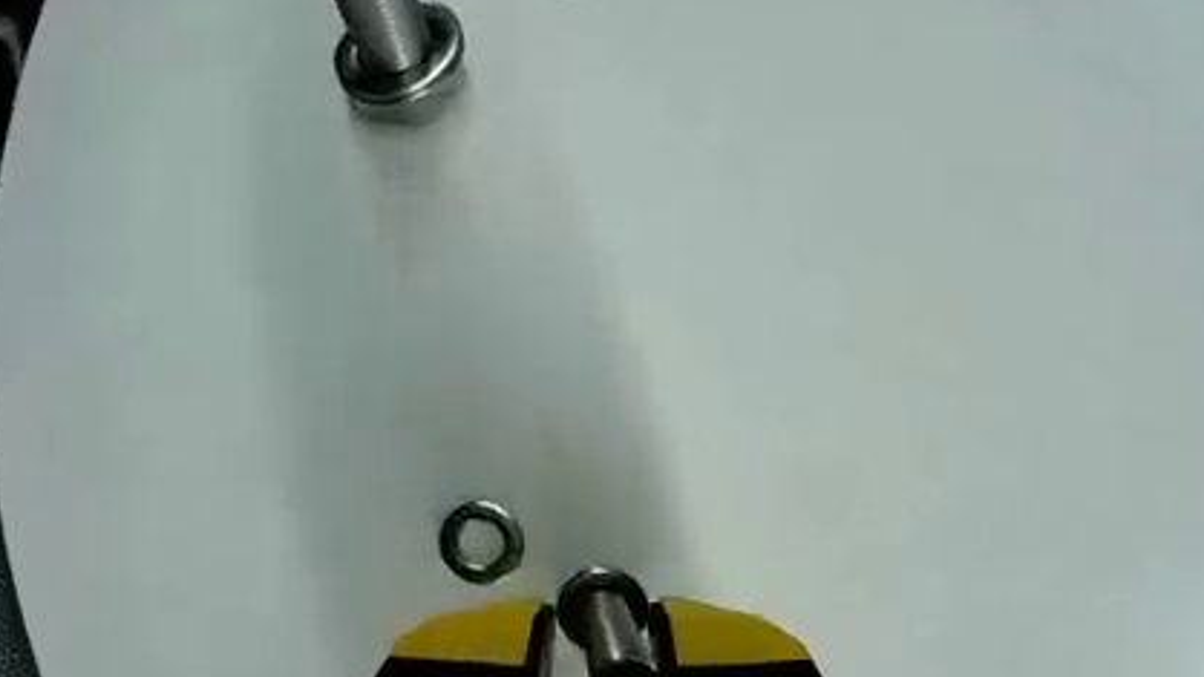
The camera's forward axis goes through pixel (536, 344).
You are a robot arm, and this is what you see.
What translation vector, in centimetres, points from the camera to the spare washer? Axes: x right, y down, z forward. (-2.3, 4.7, 13.4)
